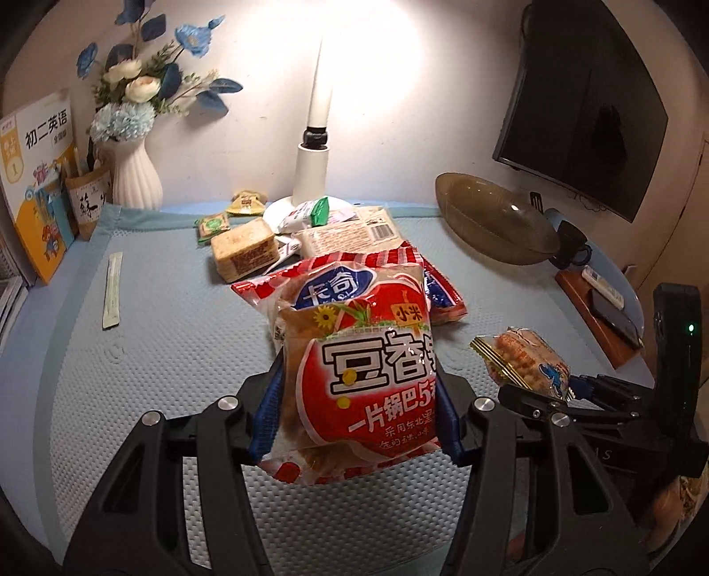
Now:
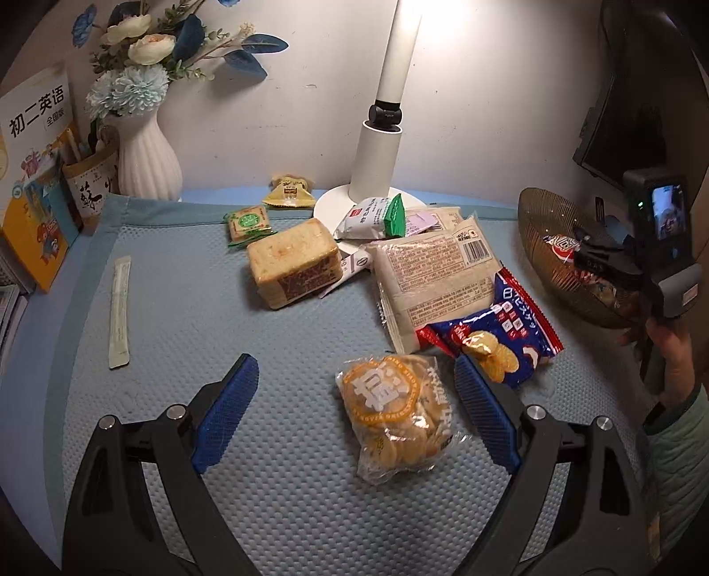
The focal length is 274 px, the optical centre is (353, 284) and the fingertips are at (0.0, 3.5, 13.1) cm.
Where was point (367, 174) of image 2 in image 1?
[304, 185]
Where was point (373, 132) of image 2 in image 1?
[306, 152]
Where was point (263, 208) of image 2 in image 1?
[225, 214]
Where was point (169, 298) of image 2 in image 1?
[152, 279]
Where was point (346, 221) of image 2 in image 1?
[285, 220]
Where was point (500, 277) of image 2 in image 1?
[403, 249]
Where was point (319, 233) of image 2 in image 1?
[262, 226]
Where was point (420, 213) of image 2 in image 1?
[343, 210]
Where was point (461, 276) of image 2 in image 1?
[369, 251]
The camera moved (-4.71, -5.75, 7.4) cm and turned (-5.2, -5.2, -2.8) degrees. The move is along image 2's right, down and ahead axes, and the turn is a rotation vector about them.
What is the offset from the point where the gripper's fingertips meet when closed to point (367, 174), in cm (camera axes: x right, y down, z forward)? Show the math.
Same point in image 1: (304, 185)
Lens distortion: too large to triangulate
Depth: about 29.7 cm
Right of the camera: about 1.6 cm
Down from the camera: about -12.7 cm
From the fingertips = (right, down, depth) - fingertips = (1.6, -12.7, 29.7) - (0.0, 3.5, 13.1) = (1.6, -16.2, 16.6) cm
Is that point where the fingertips would close? no
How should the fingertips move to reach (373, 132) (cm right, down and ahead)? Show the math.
Same point in image 1: (306, 152)
Lens distortion: too large to triangulate
Depth: about 25.6 cm
Right of the camera: about 2.1 cm
Down from the camera: about -16.0 cm
From the fingertips = (right, down, depth) - fingertips = (2.1, -16.0, 25.6) - (0.0, 3.5, 13.1) = (2.1, -19.5, 12.5) cm
Is that point where the fingertips would close? no
